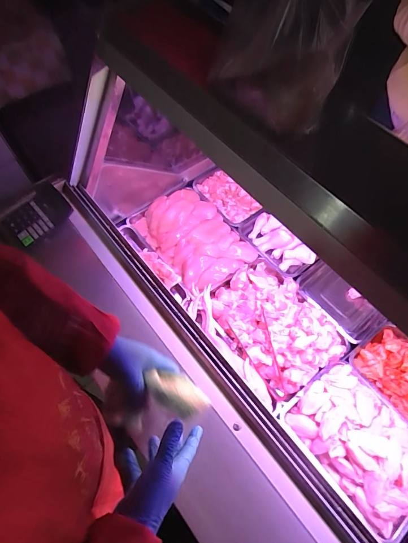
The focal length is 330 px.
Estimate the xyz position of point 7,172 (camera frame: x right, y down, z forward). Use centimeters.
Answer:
(-69.4, -34.9, 118.0)

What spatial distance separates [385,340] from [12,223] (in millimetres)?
1028

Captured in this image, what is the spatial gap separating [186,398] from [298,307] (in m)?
0.555

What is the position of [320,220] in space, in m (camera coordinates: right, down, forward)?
(0.160, -0.071, 0.462)

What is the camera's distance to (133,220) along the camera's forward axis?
1110mm

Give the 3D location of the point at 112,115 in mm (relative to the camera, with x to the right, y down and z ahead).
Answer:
(-207, -354, 761)

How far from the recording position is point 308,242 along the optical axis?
0.478m

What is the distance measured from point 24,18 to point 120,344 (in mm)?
1574

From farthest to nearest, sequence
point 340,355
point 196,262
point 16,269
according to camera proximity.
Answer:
point 196,262 > point 340,355 > point 16,269

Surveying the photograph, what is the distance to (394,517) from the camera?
0.743m

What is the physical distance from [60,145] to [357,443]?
147.3 centimetres

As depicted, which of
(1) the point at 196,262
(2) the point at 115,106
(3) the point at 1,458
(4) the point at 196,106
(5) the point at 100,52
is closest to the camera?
(3) the point at 1,458

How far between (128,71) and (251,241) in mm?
612

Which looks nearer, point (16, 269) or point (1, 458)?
point (1, 458)

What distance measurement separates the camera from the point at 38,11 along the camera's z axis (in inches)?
54.85

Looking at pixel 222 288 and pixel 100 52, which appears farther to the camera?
pixel 222 288

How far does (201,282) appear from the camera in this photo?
988 mm

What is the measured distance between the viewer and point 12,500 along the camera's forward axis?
0.240 m

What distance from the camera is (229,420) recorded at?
2.029 feet

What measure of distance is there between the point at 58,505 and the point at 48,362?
0.137m

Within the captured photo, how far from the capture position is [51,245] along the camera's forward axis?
782 millimetres

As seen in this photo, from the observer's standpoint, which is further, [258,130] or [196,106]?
[196,106]

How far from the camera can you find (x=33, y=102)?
4.495 feet
